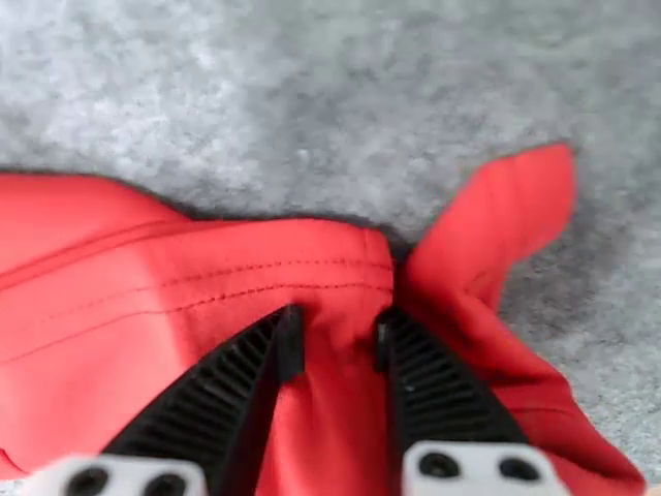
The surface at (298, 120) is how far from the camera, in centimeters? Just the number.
11.3
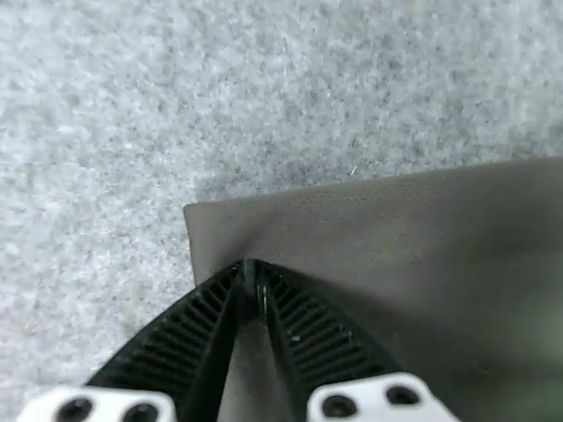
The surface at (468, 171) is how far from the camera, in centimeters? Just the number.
11.7
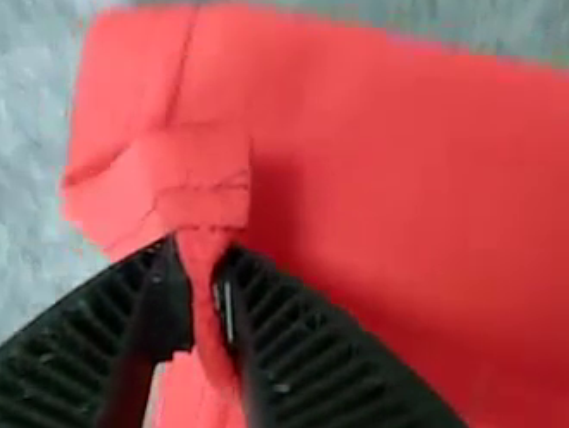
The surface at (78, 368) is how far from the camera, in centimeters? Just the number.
9.7
